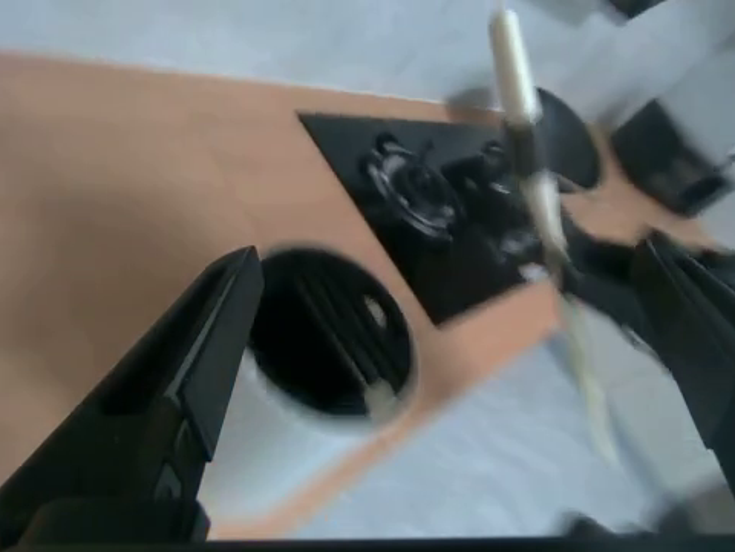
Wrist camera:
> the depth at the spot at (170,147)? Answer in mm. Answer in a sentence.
In this image, the depth of the spot at (170,147) is roughly 603 mm.
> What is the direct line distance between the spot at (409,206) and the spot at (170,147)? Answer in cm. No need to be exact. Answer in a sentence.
distance from the spot at (409,206) to the spot at (170,147) is roughly 36 cm
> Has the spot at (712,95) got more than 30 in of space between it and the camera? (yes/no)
yes
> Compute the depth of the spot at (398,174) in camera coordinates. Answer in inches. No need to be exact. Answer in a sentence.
From the viewpoint of this photo, the spot at (398,174) is 32 in away.
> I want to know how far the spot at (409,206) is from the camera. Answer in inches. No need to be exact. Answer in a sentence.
The distance between the lens and the spot at (409,206) is 32 in.
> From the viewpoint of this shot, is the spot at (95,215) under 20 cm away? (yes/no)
no
